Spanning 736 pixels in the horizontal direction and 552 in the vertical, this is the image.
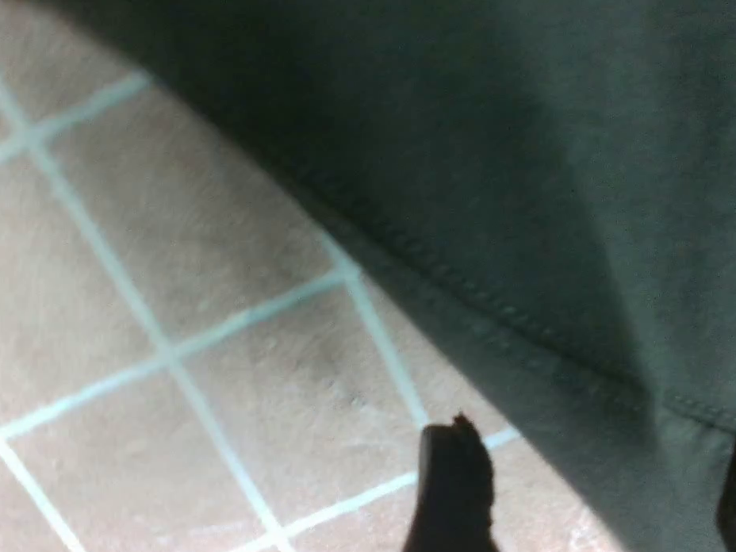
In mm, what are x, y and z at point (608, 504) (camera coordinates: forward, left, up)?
(157, -52, -49)

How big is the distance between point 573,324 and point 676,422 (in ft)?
0.107

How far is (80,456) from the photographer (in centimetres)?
14.2

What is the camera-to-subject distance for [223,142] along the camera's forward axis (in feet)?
0.417

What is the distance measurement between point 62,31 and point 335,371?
78mm

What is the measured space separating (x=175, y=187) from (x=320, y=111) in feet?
0.096

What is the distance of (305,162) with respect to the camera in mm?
130

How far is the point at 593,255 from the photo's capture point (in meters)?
0.140

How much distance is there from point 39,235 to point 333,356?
2.32 inches

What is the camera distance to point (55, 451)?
14.1 cm

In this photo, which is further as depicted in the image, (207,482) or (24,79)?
(207,482)

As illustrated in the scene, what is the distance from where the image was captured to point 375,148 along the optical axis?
0.130 meters

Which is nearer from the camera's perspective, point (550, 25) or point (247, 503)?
point (550, 25)

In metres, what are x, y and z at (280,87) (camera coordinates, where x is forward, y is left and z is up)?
(0.126, 0.015, 0.033)

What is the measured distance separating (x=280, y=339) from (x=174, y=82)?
0.051 meters

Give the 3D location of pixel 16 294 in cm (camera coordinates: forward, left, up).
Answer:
(13.2, 6.5, -0.3)

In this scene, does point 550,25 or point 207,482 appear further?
point 207,482

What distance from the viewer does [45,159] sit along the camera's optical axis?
125 mm

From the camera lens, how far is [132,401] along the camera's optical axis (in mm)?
140

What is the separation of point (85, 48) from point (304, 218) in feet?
0.154

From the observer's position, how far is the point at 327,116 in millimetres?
128
